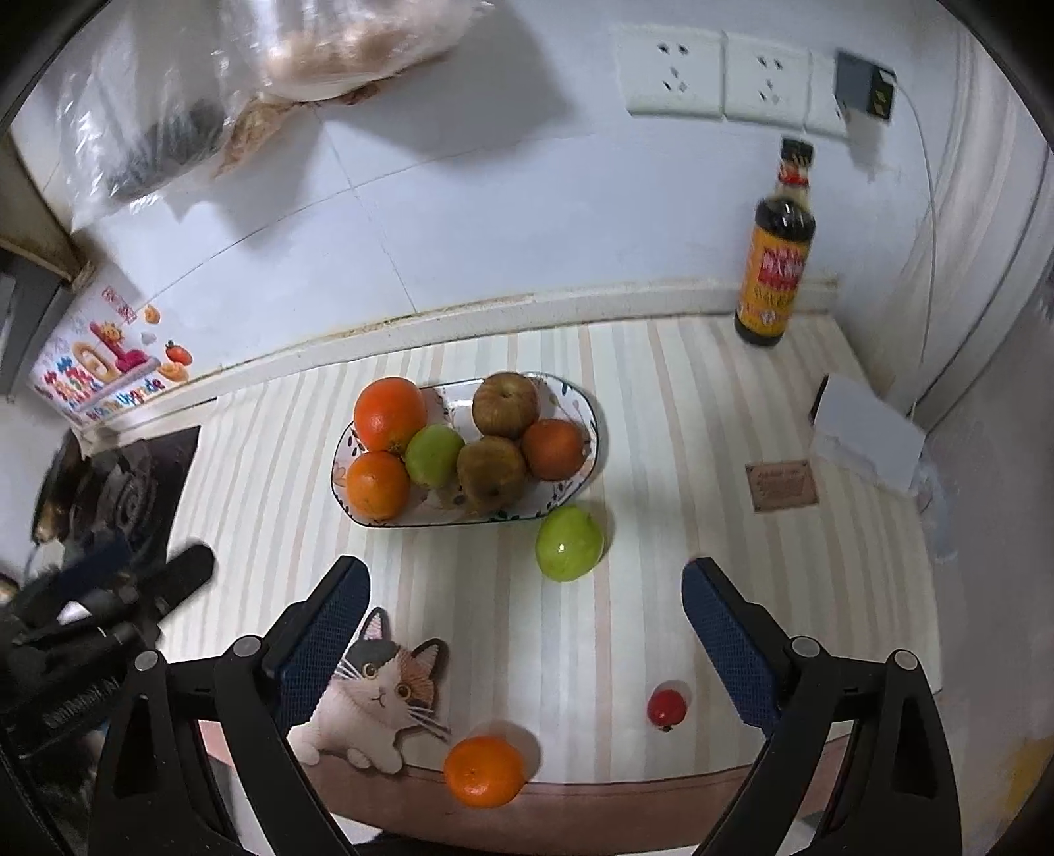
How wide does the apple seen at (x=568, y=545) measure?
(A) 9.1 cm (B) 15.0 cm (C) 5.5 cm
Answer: (C) 5.5 cm
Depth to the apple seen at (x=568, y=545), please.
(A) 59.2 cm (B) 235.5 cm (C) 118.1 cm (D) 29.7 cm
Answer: (D) 29.7 cm
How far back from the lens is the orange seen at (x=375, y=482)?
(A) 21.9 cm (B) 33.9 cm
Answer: (B) 33.9 cm
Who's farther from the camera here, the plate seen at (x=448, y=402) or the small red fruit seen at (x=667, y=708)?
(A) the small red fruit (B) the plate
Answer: (B) the plate
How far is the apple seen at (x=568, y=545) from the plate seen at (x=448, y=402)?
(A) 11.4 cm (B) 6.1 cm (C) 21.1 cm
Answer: (C) 21.1 cm
